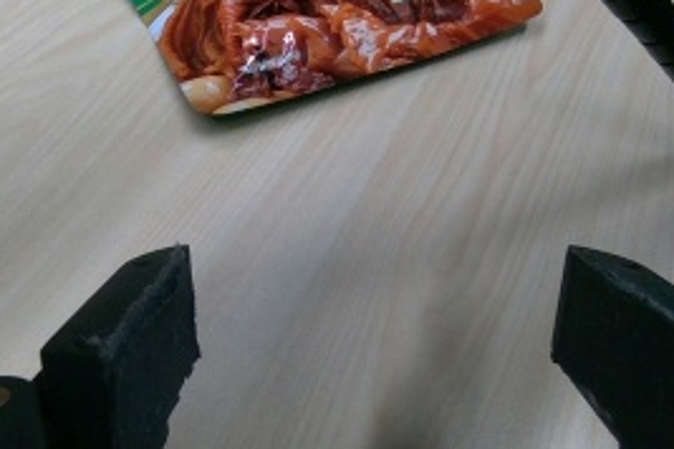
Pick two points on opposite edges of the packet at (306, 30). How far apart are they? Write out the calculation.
True size ≈ 15.2 cm
Endpoints: (150, 30), (503, 30)
Size in pixels = 503 − 150 = 353 px
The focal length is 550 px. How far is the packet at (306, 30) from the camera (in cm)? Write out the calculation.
Distance from the camera = focal length × true size ÷ size in pixels = 550 × 15.2 ÷ 353 = 23.7 cm
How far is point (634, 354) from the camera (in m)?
0.080
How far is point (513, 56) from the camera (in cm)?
23.1
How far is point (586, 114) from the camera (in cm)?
21.2
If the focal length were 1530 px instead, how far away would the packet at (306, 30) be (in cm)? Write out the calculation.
Distance from the camera = focal length × true size ÷ size in pixels = 1530 × 15.2 ÷ 353 = 65.9 cm
